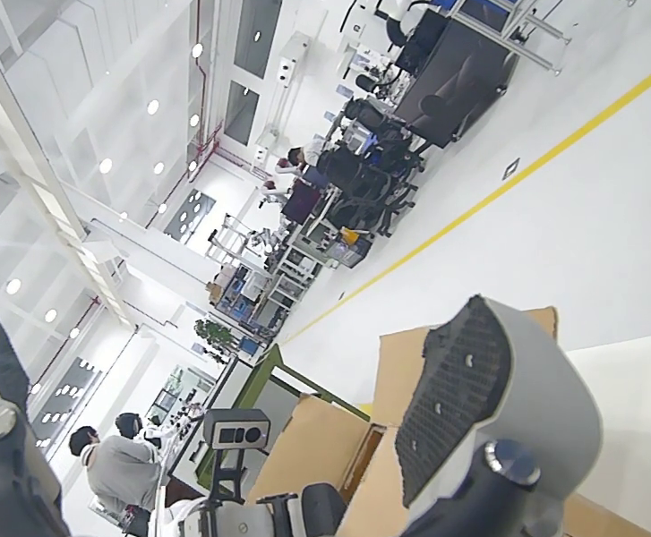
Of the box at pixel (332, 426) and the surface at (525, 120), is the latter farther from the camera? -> Yep.
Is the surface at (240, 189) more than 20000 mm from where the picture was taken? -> Nope.
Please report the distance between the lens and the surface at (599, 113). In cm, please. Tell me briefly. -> Along the camera's viewing axis, the surface at (599, 113) is 233.3 cm out.
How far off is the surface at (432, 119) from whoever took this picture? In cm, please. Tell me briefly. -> In camera coordinates, the surface at (432, 119) has a depth of 470.2 cm.
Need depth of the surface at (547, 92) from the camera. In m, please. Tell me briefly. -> Looking through the camera, the surface at (547, 92) is about 3.160 m away.
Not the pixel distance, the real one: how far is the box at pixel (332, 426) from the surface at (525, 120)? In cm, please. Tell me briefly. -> Going straight from the box at pixel (332, 426) to the surface at (525, 120) covers 322.8 cm.
